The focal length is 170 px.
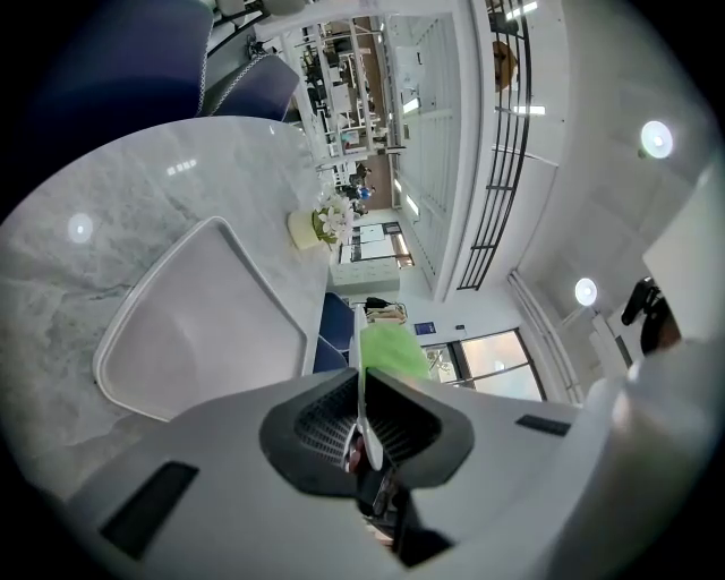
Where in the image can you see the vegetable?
(390,349)

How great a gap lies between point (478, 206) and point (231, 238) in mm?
3314

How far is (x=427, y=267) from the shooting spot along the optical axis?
4.50 meters

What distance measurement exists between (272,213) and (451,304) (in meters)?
4.29

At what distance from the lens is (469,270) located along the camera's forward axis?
368.8cm

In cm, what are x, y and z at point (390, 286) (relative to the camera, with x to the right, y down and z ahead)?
(71.0, -1.0, 424.5)

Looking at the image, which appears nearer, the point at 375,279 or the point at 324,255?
the point at 324,255

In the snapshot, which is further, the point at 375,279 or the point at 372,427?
the point at 375,279

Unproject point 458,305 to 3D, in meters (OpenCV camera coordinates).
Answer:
(2.349, 0.462, 3.846)

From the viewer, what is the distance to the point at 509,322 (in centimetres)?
339.1

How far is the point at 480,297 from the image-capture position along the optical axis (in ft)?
12.69

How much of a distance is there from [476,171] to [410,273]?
2.98 m

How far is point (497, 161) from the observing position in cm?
200.2

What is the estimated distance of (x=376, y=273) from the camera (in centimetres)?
431.4

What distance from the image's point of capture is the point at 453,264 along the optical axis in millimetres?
3402

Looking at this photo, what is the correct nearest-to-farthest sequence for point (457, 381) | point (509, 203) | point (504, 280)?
1. point (509, 203)
2. point (457, 381)
3. point (504, 280)

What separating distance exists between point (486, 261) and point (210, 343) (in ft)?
15.14

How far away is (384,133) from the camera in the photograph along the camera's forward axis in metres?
1.95
